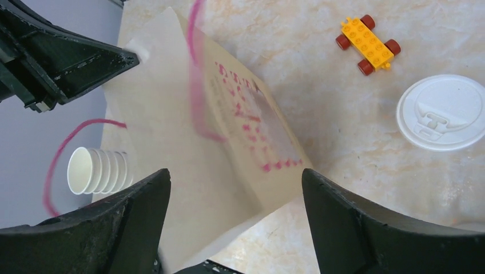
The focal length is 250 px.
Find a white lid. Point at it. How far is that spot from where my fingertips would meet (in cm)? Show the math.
Where the fingertips would meet: pixel (236, 172), depth ≈ 14.9 cm
White lid: pixel (440, 116), depth ≈ 27.4 cm
Ahead = object depth - fingertip depth = 27.4 - 14.9 = 12.5 cm
Right of the fingertips ≈ 22.6 cm
Down from the fingertips ≈ -4.5 cm
Straight-line distance = √(ahead² + right² + down²) = √(12.5² + 22.6² + (-4.5)²) = 26.2 cm
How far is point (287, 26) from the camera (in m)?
0.515
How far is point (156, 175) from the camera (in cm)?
12.5
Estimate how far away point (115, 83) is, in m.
0.261
